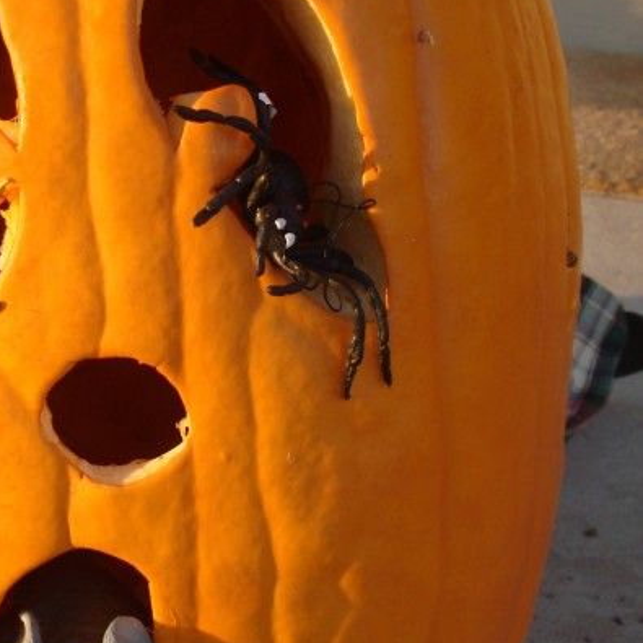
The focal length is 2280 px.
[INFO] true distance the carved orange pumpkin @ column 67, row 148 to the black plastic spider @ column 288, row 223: 7.8 cm.
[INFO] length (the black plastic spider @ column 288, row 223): 12.9 cm.
